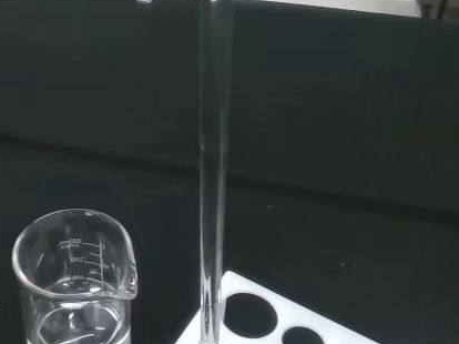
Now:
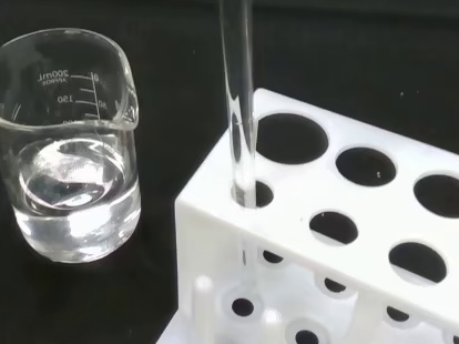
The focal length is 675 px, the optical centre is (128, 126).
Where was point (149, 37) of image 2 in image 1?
[141, 195]
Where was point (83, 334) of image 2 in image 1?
out of view
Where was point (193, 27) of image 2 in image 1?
[178, 189]
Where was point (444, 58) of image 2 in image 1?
[377, 234]
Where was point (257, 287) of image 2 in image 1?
out of view
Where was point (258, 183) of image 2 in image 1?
out of view
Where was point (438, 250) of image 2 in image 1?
out of view
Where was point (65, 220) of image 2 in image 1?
out of view
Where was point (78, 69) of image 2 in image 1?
[89, 238]
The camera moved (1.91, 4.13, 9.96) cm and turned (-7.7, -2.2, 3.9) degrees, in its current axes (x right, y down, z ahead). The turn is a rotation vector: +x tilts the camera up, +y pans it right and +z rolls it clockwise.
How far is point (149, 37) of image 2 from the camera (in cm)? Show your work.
Same point in image 1: (141, 195)
Lens distortion: small
With the camera's turn undone = (141, 195) rotated by (7.7, 2.2, -3.9) degrees = (168, 102)
Disparity in y = 102 - 37 = 65 px
Pixels from centre = 102 - 126 = -24 px
Depth = (focal length · move down - pixels from centre · move ahead) / disparity = (675 · 4.13 - (-24) · 9.96) / 65 = (2787.75 - (-239.04)) / 65 = 3026.79 / 65 = 46.6 cm
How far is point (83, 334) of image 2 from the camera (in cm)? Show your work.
Same point in image 1: out of view, so can't triangulate
Depth ≈ 31.2 cm
